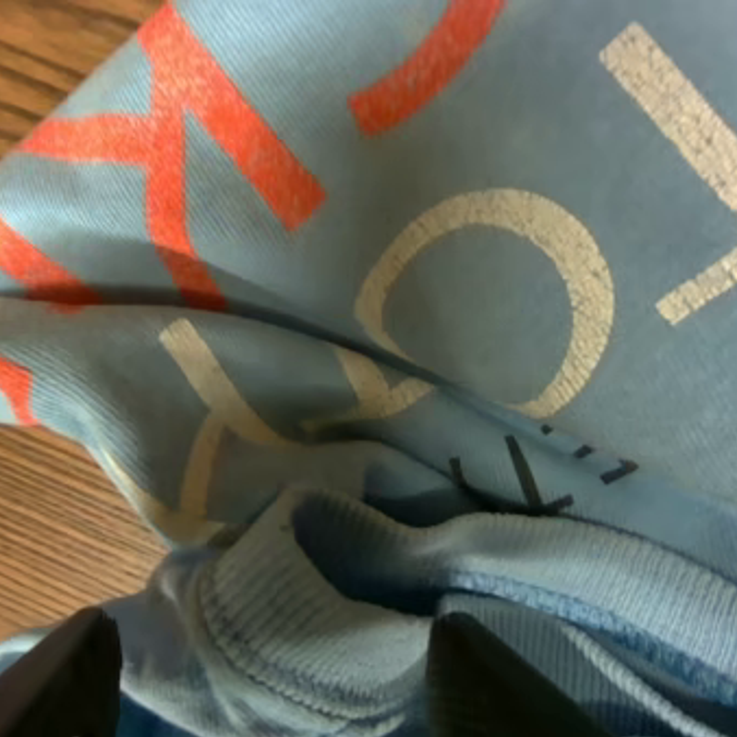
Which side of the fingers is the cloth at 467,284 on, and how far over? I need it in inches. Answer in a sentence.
Centering the tool tip on the cloth at 467,284 calls for a sideways translation of 1.1 inches to the right.
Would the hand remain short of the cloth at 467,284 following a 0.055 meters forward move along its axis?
No.
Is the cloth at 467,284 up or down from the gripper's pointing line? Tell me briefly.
It's up in the gripper's frame.
